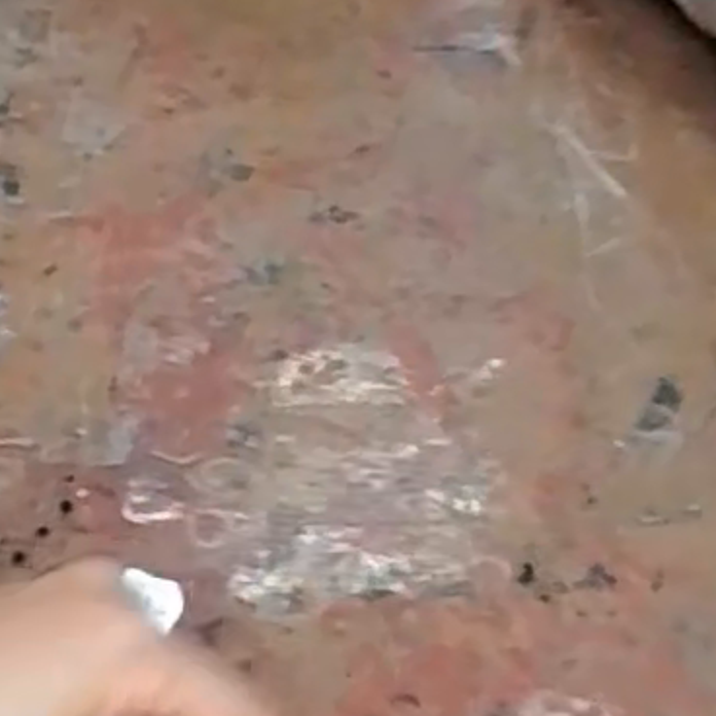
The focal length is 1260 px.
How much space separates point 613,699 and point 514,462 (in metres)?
0.082

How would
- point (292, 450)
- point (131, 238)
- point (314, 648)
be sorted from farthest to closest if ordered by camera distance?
point (131, 238) → point (292, 450) → point (314, 648)

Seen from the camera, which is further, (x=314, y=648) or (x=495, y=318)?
(x=495, y=318)

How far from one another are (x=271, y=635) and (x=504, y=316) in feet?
0.470

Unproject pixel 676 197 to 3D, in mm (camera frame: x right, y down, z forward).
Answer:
(115, -58, 479)

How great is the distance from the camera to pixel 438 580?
1.247ft

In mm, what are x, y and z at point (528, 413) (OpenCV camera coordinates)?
(55, 19, 417)

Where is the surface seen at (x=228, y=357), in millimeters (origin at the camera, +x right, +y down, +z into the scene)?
(-44, 0, 428)

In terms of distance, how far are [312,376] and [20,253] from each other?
0.117 metres

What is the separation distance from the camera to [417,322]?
44.2 cm

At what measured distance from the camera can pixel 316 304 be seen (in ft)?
1.441

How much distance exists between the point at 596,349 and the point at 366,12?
0.612 ft

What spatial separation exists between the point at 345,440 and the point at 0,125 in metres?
0.193

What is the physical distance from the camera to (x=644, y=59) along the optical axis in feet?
1.705

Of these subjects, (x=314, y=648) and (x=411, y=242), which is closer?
(x=314, y=648)

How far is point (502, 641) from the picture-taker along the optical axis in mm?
369

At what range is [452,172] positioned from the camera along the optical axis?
18.83 inches

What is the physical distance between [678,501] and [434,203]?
0.461 feet

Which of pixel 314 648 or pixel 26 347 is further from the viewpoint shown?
pixel 26 347

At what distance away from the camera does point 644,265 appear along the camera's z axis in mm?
458

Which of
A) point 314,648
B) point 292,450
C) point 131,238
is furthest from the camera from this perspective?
point 131,238

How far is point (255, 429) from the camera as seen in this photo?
1.344 ft

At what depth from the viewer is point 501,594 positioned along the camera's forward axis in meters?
0.378
